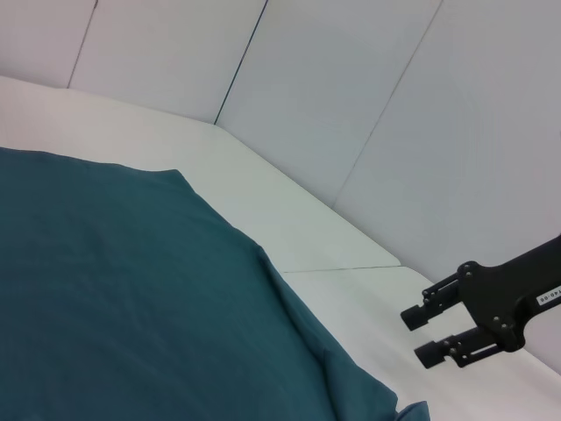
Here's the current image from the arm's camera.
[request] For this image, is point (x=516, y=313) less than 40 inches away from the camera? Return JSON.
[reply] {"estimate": true}
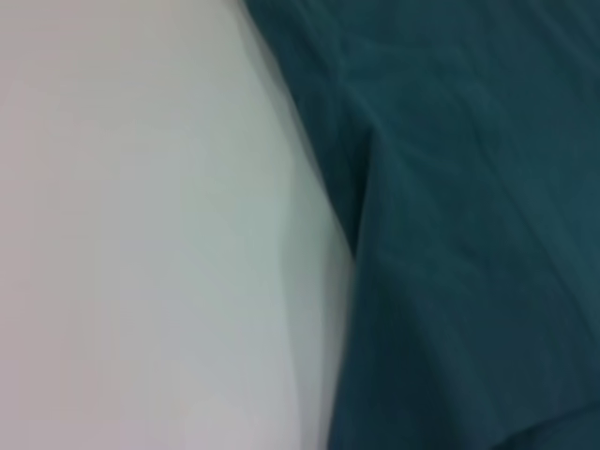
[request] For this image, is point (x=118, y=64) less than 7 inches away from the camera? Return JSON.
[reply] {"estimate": false}
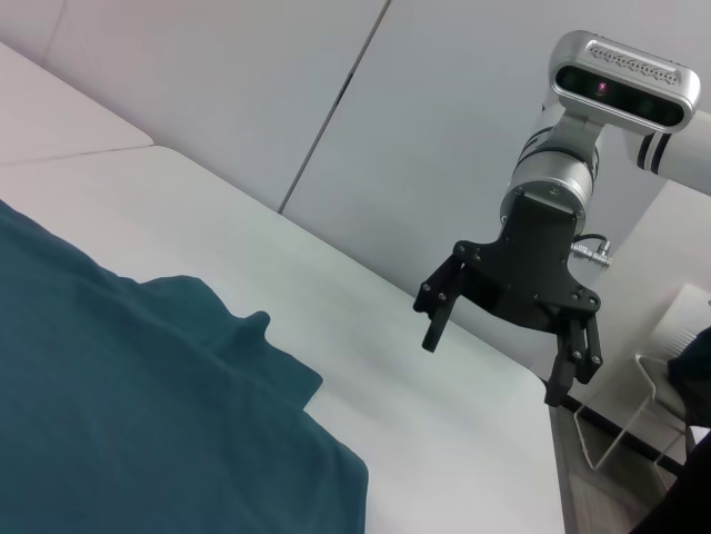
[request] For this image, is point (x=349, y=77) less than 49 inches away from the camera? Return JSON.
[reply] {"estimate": true}
